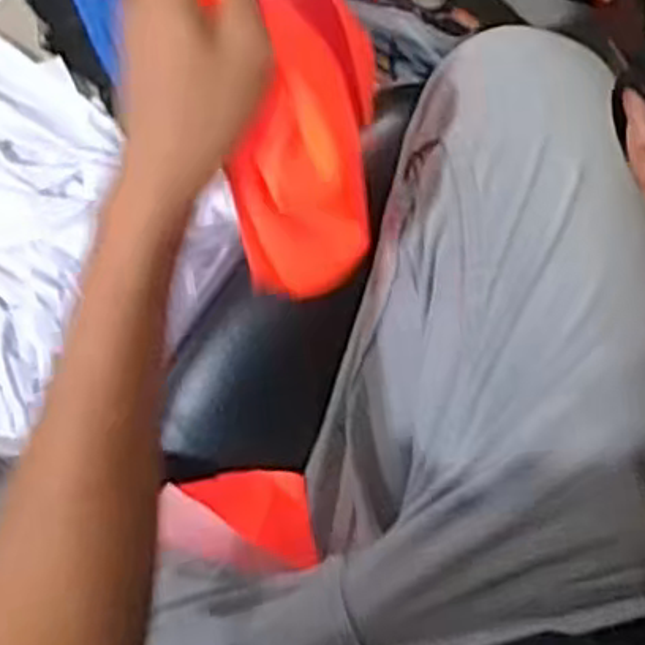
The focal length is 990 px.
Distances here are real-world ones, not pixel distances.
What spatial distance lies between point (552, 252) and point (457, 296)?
0.060 m

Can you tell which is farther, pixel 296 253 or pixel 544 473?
pixel 544 473

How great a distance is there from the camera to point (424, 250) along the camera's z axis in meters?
0.557

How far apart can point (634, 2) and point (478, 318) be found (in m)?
0.236

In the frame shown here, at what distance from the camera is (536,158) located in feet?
1.690

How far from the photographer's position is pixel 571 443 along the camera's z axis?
1.776 feet

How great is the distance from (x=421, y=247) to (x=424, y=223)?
0.014 meters

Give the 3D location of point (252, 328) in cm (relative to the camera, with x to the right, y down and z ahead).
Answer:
(-4.8, 0.3, 69.8)

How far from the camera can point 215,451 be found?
706 mm

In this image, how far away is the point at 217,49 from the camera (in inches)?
16.41

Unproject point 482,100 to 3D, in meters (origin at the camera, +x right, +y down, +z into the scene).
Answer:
(0.085, -0.119, 0.519)

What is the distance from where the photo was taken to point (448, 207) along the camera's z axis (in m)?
0.540

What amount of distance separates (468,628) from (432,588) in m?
0.032

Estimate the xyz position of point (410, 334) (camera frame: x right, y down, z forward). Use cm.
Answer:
(5.2, 0.7, 58.9)

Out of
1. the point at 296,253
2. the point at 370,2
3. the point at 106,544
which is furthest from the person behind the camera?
the point at 370,2

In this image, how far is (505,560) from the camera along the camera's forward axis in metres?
0.559

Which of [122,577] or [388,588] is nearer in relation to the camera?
[122,577]

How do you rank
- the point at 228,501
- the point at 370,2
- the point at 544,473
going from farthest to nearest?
1. the point at 370,2
2. the point at 228,501
3. the point at 544,473

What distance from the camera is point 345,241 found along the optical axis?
19.11 inches

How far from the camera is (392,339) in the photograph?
602 mm

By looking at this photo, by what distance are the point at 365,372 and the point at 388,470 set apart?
0.064m

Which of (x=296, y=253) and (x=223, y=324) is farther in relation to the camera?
(x=223, y=324)
